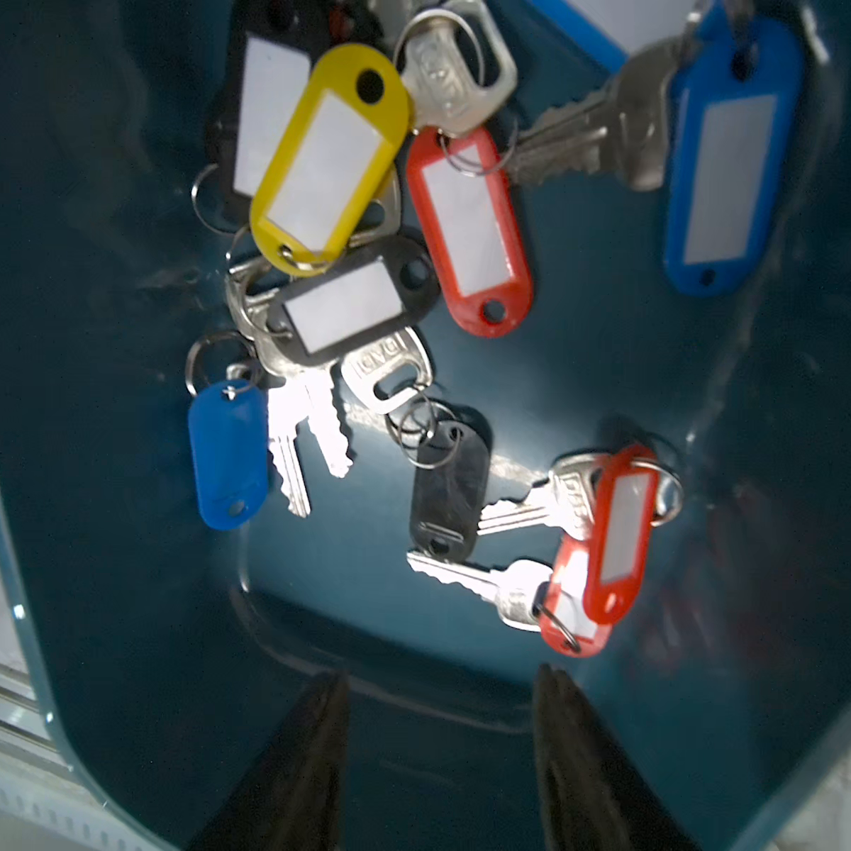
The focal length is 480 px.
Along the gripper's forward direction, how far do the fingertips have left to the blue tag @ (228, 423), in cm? 6.0
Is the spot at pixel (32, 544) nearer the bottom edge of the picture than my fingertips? No.
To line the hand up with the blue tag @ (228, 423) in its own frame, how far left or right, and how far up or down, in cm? left 6.3; up 2.7
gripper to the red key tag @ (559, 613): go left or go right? right
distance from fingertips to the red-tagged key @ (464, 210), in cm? 9.9
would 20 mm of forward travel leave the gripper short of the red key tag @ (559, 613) Yes.
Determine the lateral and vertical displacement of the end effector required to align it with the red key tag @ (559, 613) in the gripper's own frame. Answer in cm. right 3.6; down 3.0
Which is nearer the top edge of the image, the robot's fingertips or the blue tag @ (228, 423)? The blue tag @ (228, 423).
